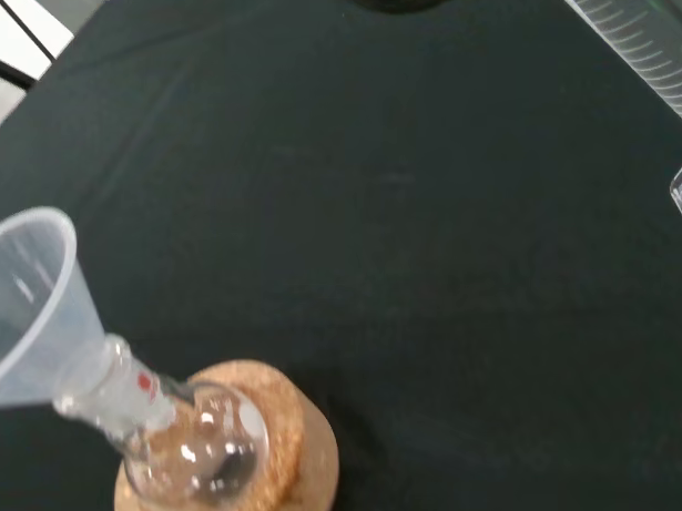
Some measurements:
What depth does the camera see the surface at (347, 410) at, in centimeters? 26.7 centimeters
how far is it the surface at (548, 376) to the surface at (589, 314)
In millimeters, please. 29 millimeters
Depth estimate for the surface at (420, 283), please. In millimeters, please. 293 millimeters
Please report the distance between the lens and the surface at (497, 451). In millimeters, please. 229 millimeters
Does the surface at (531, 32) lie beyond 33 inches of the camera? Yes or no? No
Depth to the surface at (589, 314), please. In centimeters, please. 24.7 centimeters
